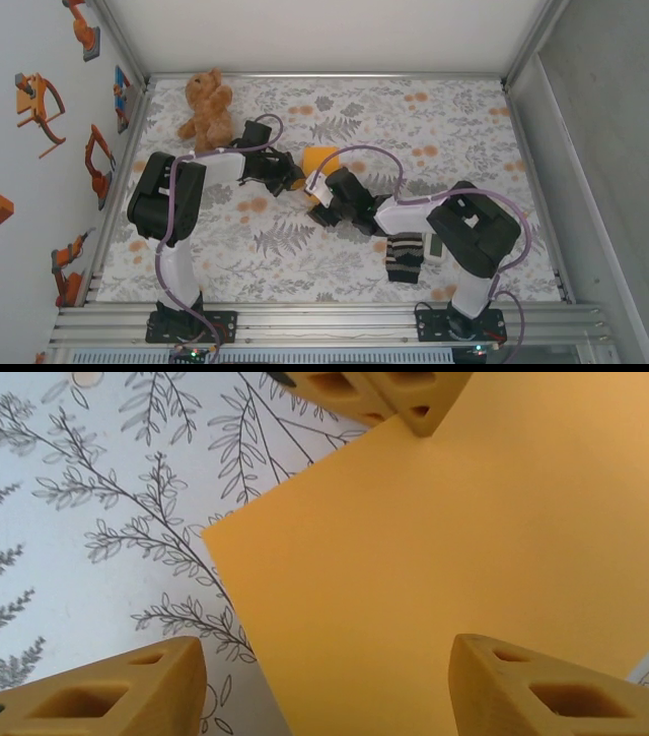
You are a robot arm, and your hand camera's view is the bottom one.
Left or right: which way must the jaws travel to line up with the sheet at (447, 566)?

right

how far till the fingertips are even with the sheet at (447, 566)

0.034 meters

